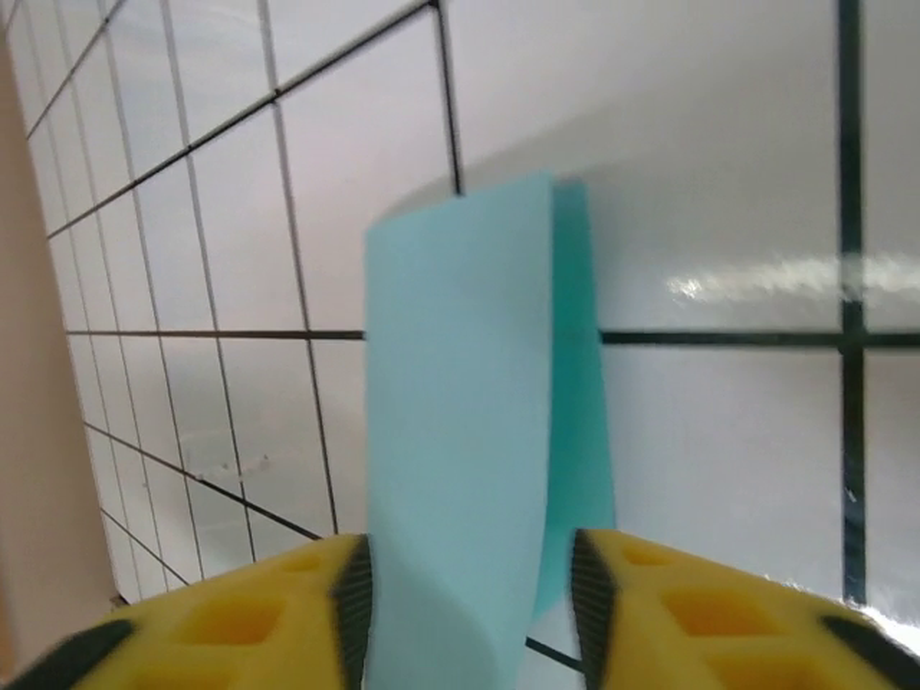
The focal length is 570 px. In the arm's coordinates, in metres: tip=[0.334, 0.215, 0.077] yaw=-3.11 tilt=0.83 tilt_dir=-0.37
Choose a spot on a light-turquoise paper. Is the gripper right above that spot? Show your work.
Light-turquoise paper: at (490, 456)
Where the gripper would land: (663, 455)
Gap right in the picture ≈ -0.049 m
Gap up in the picture ≈ -0.010 m
Picture right, in the arm's axes = (cos(yaw), sin(yaw)) = (cos(-3.11), sin(-3.11)) = (-1.000, -0.032)
Picture up, in the arm's axes = (-sin(yaw), cos(yaw)) = (0.032, -1.000)
Move = gap right × picture right + gap up × picture up = -0.049 × (-1.000, -0.032) + (-0.010) × (0.032, -1.000) = (0.049, 0.012) m
Target = tip + move = (0.334, 0.215) + (0.049, 0.012) = (0.383, 0.227) m
Distance to move = √(0.049² + 0.012²) = 0.050 m
Lined up (within 0.02 m)? 0.050 ≥ 0.02, so no
